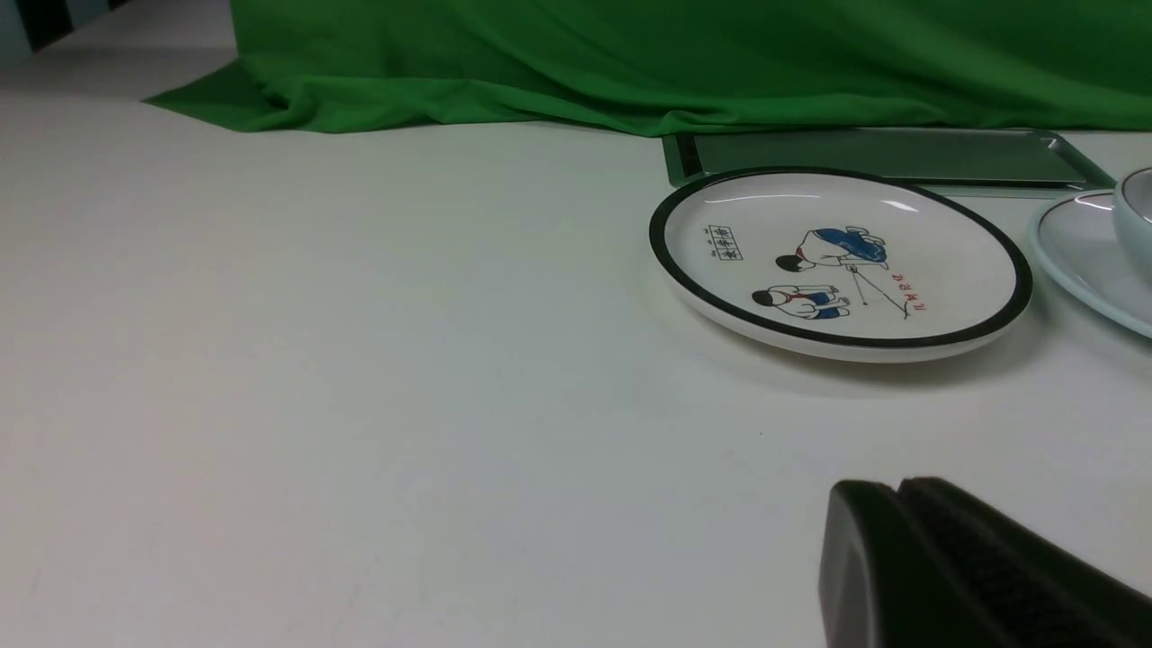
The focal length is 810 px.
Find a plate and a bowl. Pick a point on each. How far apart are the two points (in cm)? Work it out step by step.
Plate: at (833, 262), depth ≈ 44.2 cm
Bowl: at (1126, 212), depth ≈ 40.4 cm
Offset across the image ≈ 13.4 cm
Depth offset = 44.2 - 40.4 = 3.8 cm
Straight-line distance = √(offset across the image² + depth offset²) = √(13.4² + 3.8²) = 13.9 cm
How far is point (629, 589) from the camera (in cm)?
27.4
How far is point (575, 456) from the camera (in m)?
0.325
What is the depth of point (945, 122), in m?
0.614
